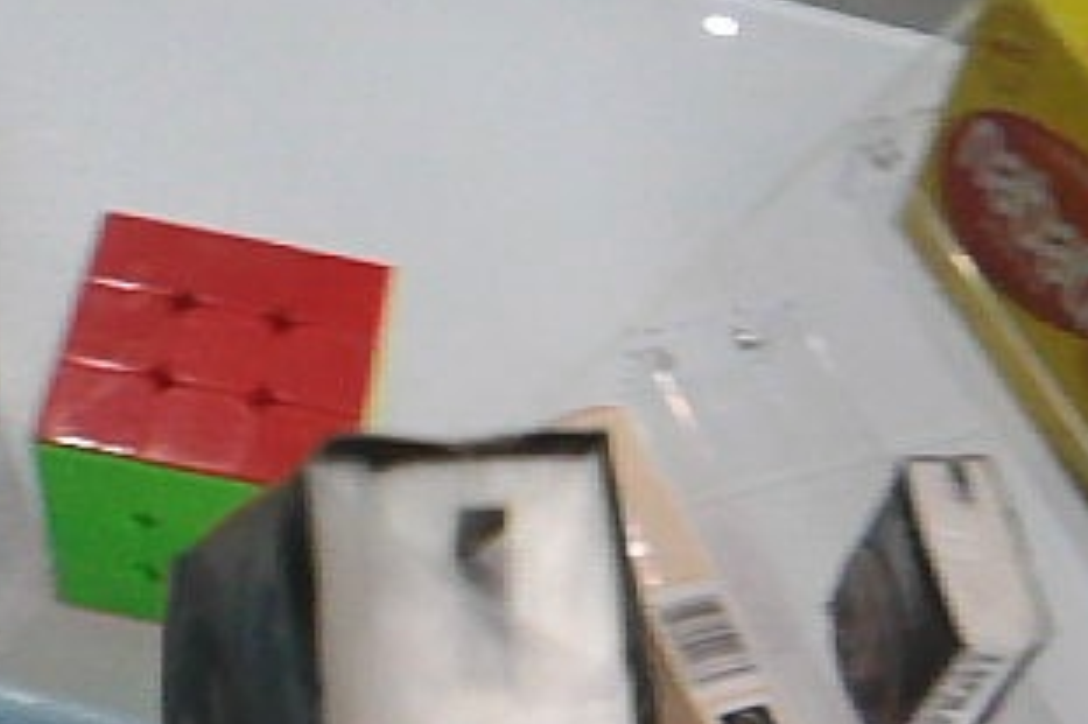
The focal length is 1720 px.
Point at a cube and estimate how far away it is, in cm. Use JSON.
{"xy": [218, 355], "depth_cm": 48.9}
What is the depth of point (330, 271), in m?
0.51
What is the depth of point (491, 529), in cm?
9.9
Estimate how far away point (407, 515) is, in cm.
9.9
